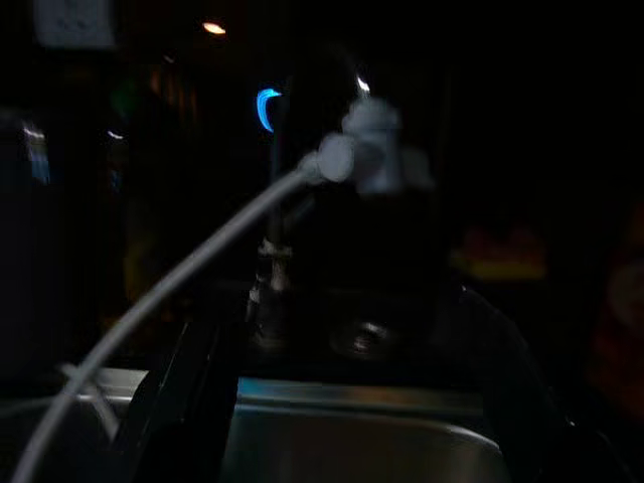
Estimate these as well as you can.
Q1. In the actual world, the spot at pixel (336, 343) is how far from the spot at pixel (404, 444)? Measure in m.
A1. 0.121 m

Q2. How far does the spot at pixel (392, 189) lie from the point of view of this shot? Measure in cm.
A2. 25.9 cm

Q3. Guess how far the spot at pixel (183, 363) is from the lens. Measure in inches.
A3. 3.0 in

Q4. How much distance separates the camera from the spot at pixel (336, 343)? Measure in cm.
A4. 45.6 cm

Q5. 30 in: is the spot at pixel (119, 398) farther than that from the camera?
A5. no

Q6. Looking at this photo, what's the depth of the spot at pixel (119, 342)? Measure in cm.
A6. 31.6 cm

